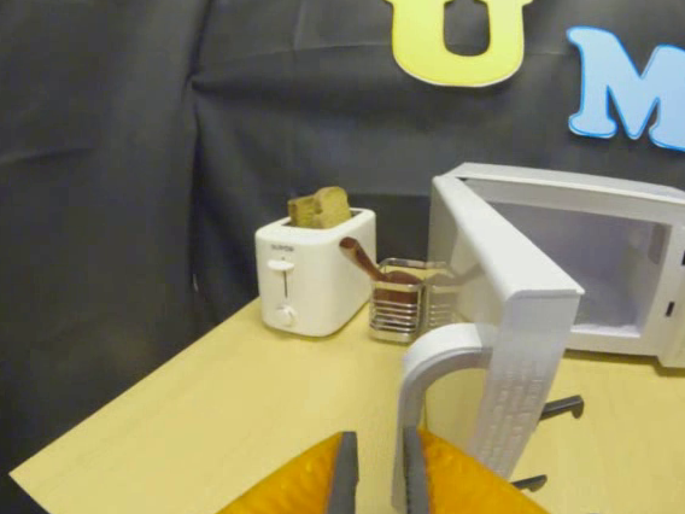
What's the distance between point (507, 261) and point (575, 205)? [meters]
0.322 meters

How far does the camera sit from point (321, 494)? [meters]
0.093 meters

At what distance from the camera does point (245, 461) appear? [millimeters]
327 millimeters

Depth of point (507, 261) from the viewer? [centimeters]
14.8 centimeters

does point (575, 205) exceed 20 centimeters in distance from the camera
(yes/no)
Yes

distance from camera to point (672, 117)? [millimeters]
609 millimeters

